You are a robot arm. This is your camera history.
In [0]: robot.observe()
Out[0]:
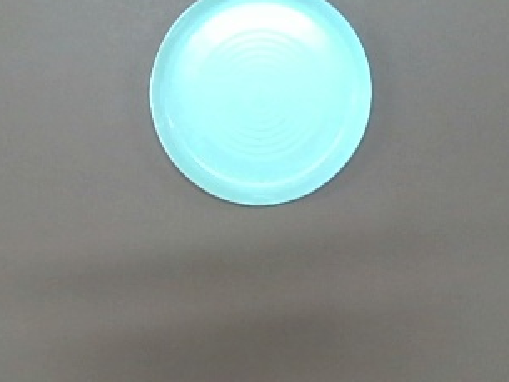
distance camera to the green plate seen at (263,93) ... 55.7 centimetres
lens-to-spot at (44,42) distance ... 54.5 centimetres
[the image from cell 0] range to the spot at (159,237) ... 57.6 centimetres
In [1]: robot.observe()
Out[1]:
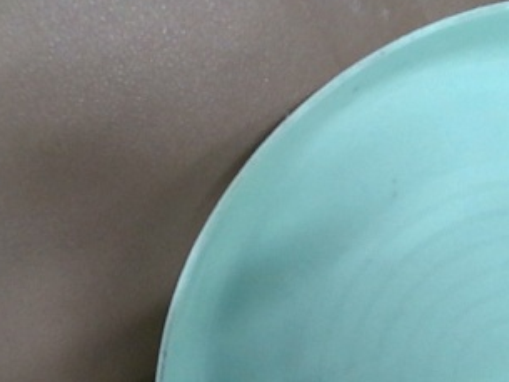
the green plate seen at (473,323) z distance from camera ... 16.6 centimetres
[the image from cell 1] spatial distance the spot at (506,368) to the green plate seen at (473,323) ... 1.6 centimetres
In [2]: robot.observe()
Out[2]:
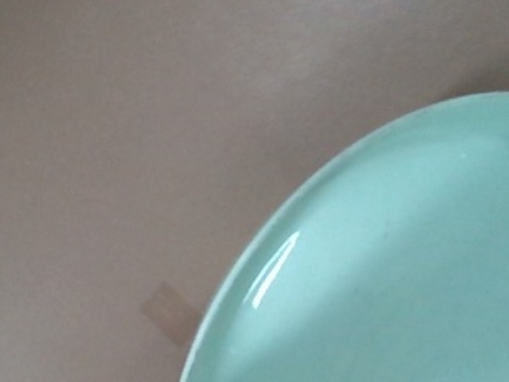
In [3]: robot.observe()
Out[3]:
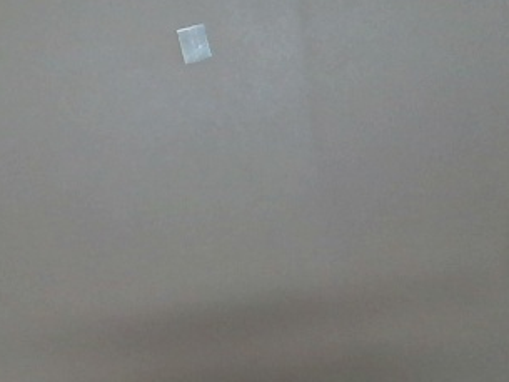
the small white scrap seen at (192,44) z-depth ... 56.2 centimetres
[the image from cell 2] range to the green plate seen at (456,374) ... 20.5 centimetres
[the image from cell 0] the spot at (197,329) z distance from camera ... 59.0 centimetres
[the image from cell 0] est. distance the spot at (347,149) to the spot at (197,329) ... 21.2 centimetres
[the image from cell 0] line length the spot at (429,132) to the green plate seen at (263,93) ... 14.7 centimetres
